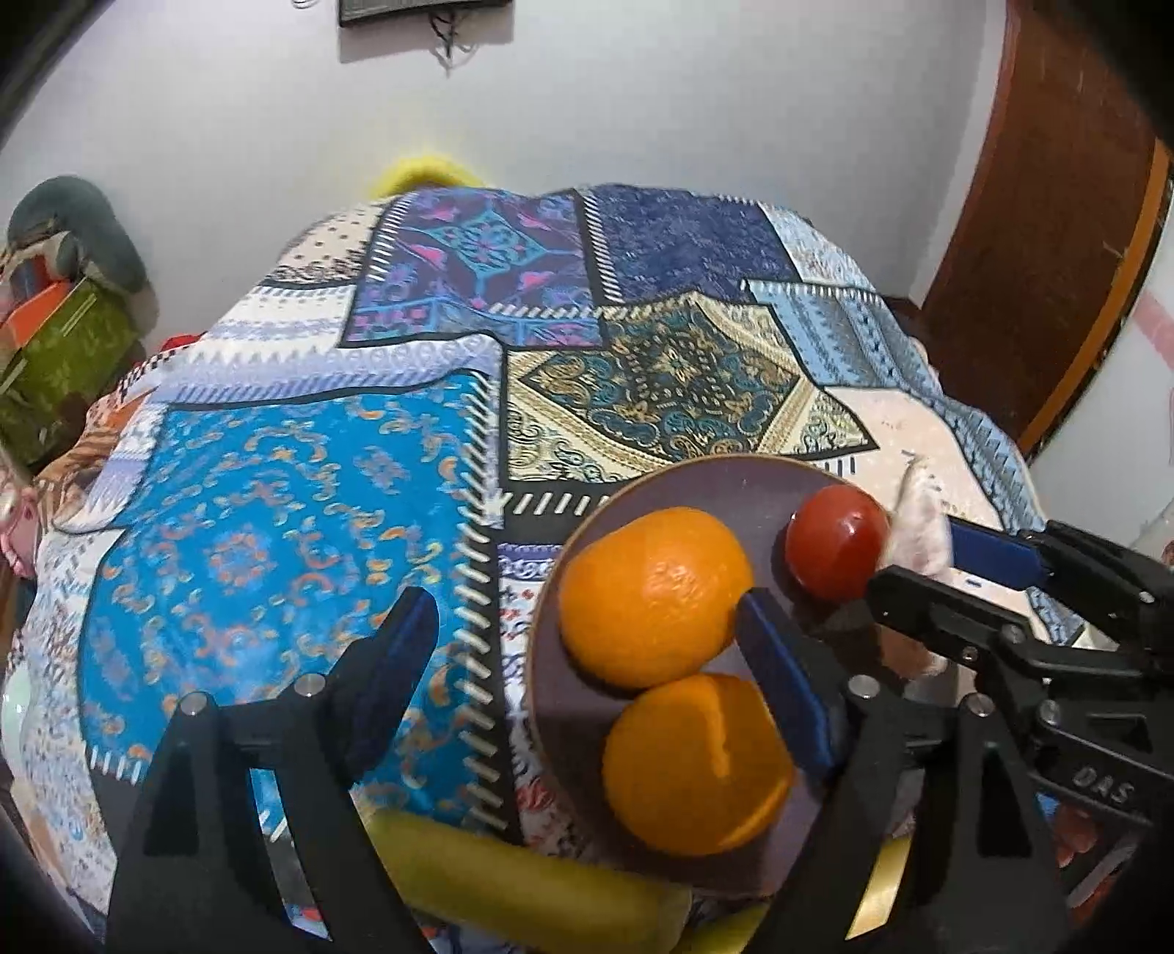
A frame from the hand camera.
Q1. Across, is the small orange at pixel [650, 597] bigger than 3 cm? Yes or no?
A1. yes

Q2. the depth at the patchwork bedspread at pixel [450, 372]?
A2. about 26.1 cm

